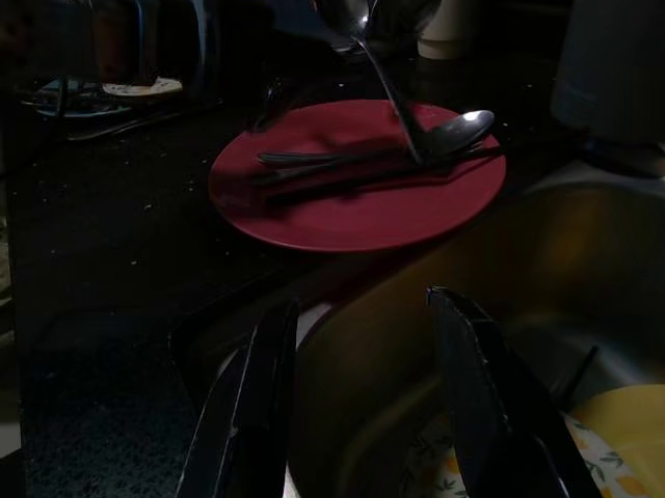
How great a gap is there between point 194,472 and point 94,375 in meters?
0.183

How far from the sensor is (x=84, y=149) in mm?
410

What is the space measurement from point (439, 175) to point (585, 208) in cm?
13.8

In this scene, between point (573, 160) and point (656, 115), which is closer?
point (656, 115)

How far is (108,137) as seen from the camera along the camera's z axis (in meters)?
0.427

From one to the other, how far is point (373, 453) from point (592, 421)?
187 millimetres

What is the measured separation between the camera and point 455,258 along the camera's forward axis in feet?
1.052

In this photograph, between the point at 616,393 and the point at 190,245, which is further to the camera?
the point at 616,393

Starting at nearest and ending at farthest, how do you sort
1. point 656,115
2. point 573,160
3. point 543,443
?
point 543,443, point 656,115, point 573,160

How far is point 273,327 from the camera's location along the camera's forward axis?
91mm

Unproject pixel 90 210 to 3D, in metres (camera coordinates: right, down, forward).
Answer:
(-0.191, -0.025, 0.326)

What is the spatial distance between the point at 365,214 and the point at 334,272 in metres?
0.044

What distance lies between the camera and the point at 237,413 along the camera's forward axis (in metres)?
0.069

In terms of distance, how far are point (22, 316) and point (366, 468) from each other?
274 mm

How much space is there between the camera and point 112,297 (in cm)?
25.2

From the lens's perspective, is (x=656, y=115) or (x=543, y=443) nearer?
(x=543, y=443)

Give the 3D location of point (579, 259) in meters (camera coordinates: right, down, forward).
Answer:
(0.214, 0.016, 0.363)

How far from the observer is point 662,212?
0.318 metres

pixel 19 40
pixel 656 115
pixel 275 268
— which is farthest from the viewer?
pixel 656 115

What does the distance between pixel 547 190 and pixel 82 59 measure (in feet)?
1.088

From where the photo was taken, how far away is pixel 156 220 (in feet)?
1.015

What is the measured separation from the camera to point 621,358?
38.4 centimetres

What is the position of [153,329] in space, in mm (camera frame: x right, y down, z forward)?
(-100, 49, 230)
